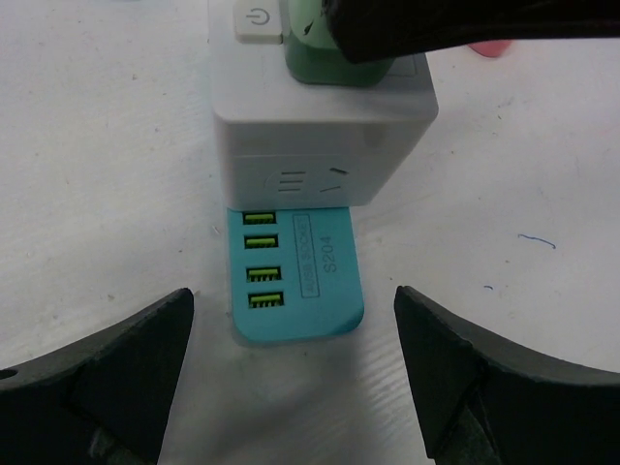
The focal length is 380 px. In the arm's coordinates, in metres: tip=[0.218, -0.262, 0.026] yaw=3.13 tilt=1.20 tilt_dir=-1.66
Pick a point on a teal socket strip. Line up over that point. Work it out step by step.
Teal socket strip: pixel (295, 286)
Where the gripper would land: (295, 298)
Error right in the image ≈ -0.002 m
Error up in the image ≈ 0.002 m
Image right, in the arm's axes = (cos(yaw), sin(yaw)) = (cos(3.13), sin(3.13)) = (-1.000, 0.012)
Image up, in the arm's axes = (-sin(yaw), cos(yaw)) = (-0.012, -1.000)
Move = error right × image right + error up × image up = -0.002 × (-1.000, 0.012) + 0.002 × (-0.012, -1.000) = (0.002, -0.002) m
Goal = tip + move = (0.218, -0.262) + (0.002, -0.002) = (0.220, -0.264) m
Length of the move = √(0.002² + (-0.002)²) = 0.003 m
Lined up already (within 0.02 m)? 0.003 < 0.02, so yes
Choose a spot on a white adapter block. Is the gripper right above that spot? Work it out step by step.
White adapter block: pixel (300, 145)
Where the gripper would land: (295, 298)
Error right in the image ≈ -0.008 m
Error up in the image ≈ 0.030 m
Image right, in the arm's axes = (cos(yaw), sin(yaw)) = (cos(3.13), sin(3.13)) = (-1.000, 0.012)
Image up, in the arm's axes = (-sin(yaw), cos(yaw)) = (-0.012, -1.000)
Move = error right × image right + error up × image up = -0.008 × (-1.000, 0.012) + 0.030 × (-0.012, -1.000) = (0.008, -0.030) m
Goal = tip + move = (0.218, -0.262) + (0.008, -0.030) = (0.226, -0.292) m
Length of the move = √(0.008² + (-0.030)²) = 0.031 m
Lined up (within 0.02 m)? 0.031 ≥ 0.02, so no
